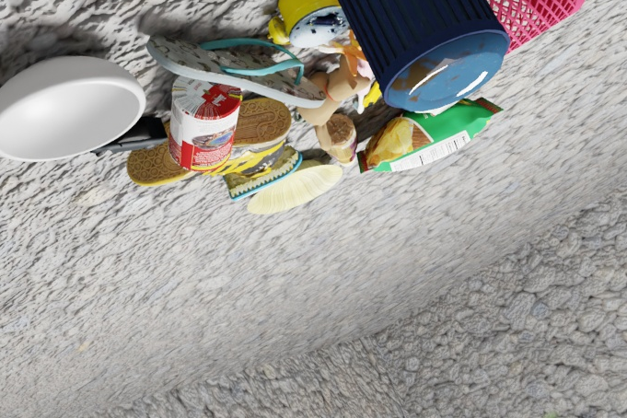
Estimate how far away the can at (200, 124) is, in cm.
109.5
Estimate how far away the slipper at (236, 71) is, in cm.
103.5
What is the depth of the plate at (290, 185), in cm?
154.1
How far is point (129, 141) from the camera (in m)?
1.094
